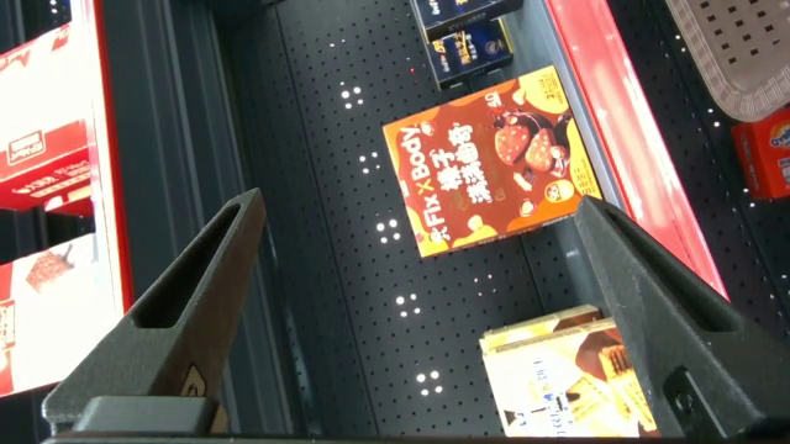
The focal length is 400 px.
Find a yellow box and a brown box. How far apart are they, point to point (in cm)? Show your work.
Yellow box: pixel (568, 378), depth ≈ 35.3 cm
Brown box: pixel (495, 160), depth ≈ 37.2 cm
Offset in the image plane ≈ 20.4 cm
Depth offset = 37.2 - 35.3 = 1.9 cm
Total distance = sqrt(offset in the image plane^2 + depth offset^2) = sqrt(20.4^2 + 1.9^2) = 20.5 cm
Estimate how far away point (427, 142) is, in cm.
38.6
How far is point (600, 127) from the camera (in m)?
0.325
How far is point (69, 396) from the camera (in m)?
0.066
